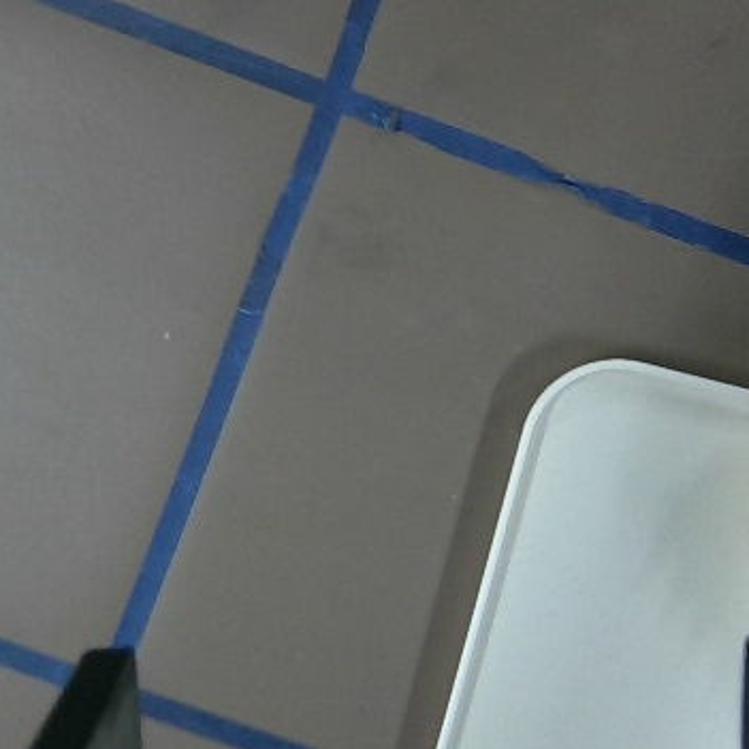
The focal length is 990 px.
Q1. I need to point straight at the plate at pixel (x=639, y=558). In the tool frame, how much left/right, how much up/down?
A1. 0.092 m to the right, then 0.060 m down.

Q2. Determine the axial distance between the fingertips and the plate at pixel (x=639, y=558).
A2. 0.209 m.

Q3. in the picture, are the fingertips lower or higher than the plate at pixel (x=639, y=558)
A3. Lower.

